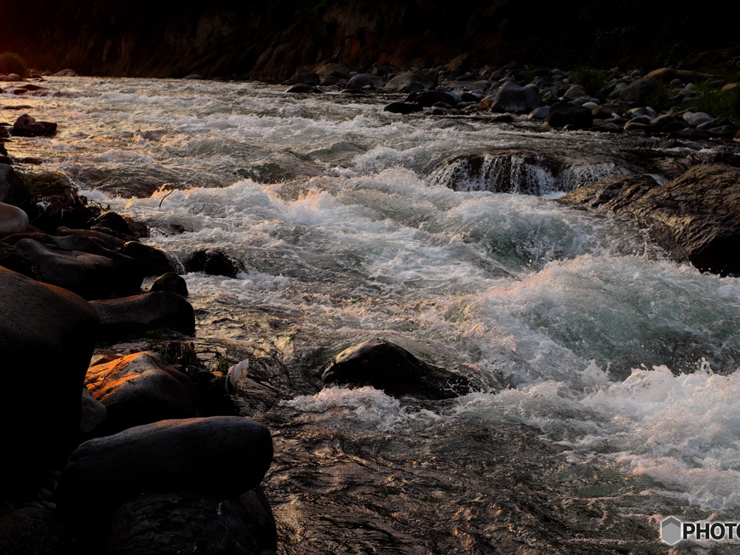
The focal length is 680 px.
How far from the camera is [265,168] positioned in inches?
486

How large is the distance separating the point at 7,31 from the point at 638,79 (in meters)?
64.5

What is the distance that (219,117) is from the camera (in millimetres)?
18132

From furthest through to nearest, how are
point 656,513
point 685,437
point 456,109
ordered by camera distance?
1. point 456,109
2. point 685,437
3. point 656,513

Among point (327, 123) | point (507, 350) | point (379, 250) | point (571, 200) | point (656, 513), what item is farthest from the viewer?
point (327, 123)

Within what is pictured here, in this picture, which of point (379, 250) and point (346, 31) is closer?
point (379, 250)

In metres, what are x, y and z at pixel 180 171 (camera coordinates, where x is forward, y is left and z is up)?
(12.15, 3.37, 1.89)

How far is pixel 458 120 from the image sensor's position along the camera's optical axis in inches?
689

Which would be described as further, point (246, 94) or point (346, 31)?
point (346, 31)

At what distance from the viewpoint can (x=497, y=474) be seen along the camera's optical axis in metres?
4.13

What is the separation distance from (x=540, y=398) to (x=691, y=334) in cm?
213

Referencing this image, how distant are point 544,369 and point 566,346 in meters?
0.52

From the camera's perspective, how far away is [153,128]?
1661cm

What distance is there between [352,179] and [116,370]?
7.93 meters

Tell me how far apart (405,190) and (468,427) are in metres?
6.88

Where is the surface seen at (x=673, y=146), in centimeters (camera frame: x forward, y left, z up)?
(1372, -613, 264)

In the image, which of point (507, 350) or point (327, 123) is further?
point (327, 123)

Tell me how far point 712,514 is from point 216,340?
390 cm

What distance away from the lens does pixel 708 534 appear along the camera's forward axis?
361 centimetres

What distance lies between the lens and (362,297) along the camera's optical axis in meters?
7.11

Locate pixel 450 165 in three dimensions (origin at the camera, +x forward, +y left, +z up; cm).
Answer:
(1202, -143, 198)

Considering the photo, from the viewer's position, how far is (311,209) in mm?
9935

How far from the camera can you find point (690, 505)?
12.6 ft
